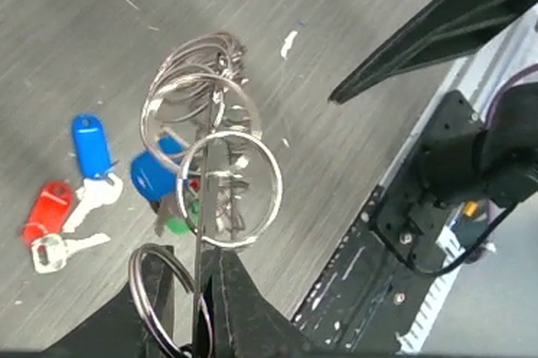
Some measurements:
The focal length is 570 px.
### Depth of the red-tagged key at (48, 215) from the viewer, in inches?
14.7 inches

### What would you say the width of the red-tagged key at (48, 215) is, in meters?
0.023 meters

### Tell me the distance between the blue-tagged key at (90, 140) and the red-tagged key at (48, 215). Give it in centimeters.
6.0 centimeters

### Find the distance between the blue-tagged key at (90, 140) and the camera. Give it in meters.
0.393 meters

